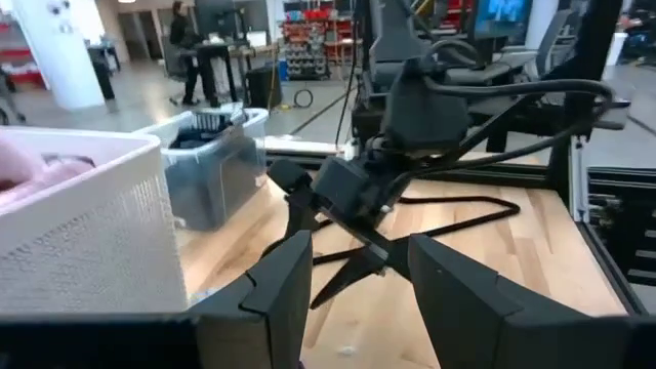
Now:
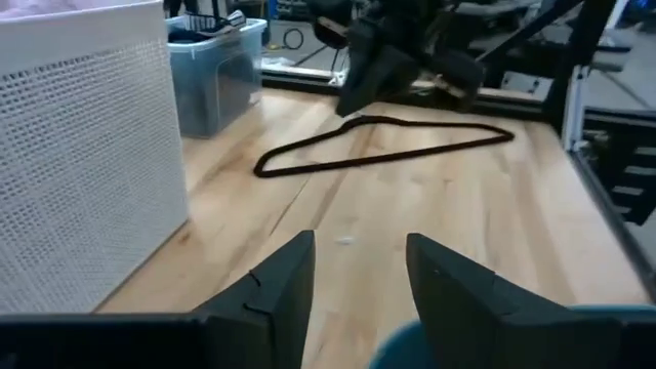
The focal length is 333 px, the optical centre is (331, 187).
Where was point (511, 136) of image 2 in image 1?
[517, 209]
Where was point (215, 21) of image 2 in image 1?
[220, 120]
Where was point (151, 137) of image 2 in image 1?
[148, 263]
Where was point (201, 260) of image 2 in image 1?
out of view
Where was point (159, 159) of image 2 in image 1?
[157, 279]
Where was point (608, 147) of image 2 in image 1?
[622, 210]
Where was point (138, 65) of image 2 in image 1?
[135, 204]
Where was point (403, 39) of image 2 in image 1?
moved
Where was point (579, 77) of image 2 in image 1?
[578, 146]
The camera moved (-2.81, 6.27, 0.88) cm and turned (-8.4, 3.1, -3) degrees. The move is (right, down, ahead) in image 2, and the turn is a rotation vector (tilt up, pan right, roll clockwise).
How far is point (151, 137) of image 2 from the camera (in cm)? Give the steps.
Match in image 1: (148, 263)
Lens distortion: small
Corrected for the turn = (148, 263) rotated by (8.4, -3.1, 3) degrees = (125, 204)
Parallax in y = 204 - 137 = 67 px
Pixels from centre = 204 - 187 = 17 px
Depth = (focal length * move down - pixels from centre * move ahead) / parallax = (333 * 6.27 - 17 * 0.88) / 67 = (2087.91 - 14.96) / 67 = 2072.95 / 67 = 30.9 cm
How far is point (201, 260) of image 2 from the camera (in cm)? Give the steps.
Match in image 1: out of view, so can't triangulate
Depth by eye ≈ 33.8 cm
